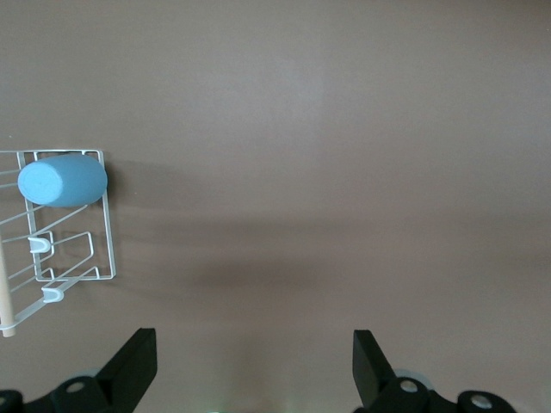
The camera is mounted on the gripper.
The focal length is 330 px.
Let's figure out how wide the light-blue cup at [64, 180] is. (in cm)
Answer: 7.2 cm, roughly.
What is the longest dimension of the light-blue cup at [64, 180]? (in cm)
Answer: close to 12.5 cm
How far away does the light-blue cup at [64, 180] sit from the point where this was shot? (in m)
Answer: Looks like 0.424 m.
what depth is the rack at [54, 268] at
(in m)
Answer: 0.596 m.
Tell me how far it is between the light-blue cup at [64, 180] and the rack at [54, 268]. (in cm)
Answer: I get 25.9 cm.
